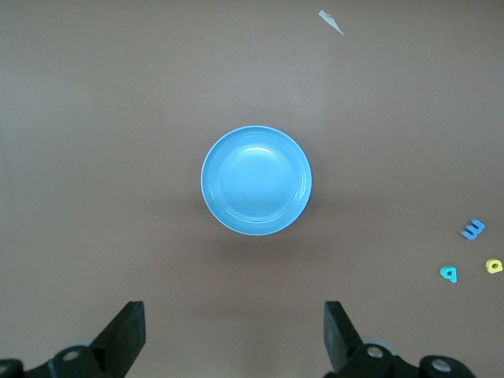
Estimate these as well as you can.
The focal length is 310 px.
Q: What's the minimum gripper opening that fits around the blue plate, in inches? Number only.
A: 7.7
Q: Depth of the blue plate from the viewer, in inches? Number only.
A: 21.9
